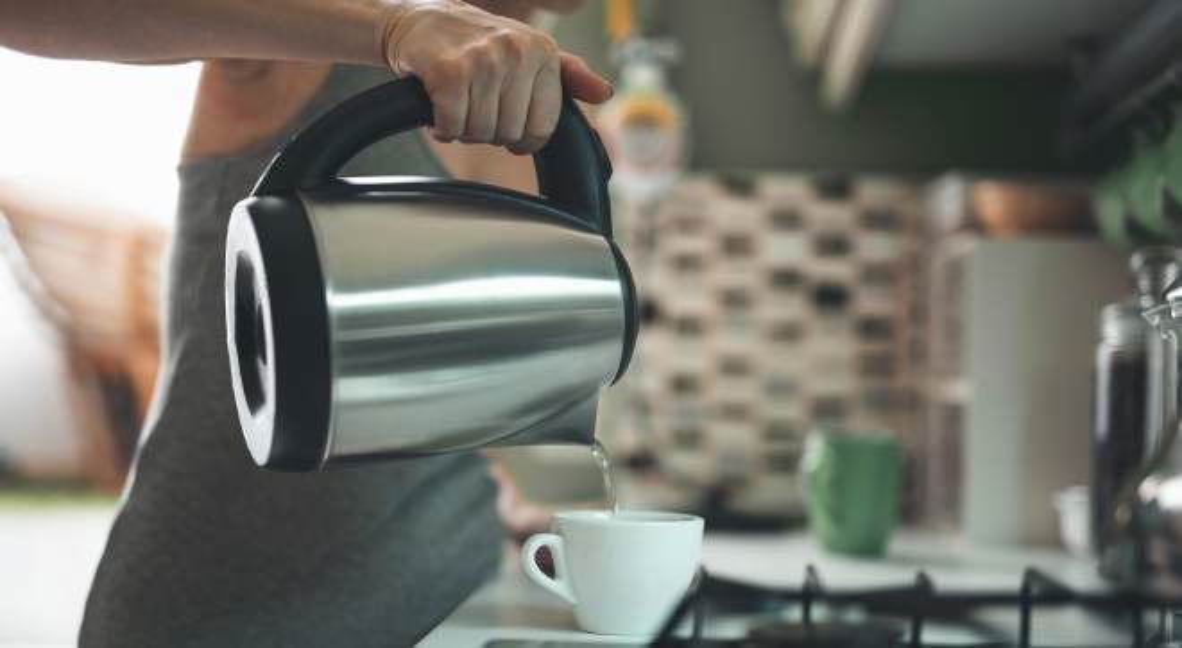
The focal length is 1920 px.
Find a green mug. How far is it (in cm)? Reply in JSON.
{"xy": [851, 489], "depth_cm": 170.1}
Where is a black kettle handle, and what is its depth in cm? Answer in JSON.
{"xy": [411, 110], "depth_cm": 100.0}
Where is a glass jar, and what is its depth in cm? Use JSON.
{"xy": [1118, 410], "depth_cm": 157.8}
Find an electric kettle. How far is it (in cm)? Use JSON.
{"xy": [419, 298], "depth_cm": 97.1}
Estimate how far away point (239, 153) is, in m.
1.254
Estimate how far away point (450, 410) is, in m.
0.986
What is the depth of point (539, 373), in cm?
101.7
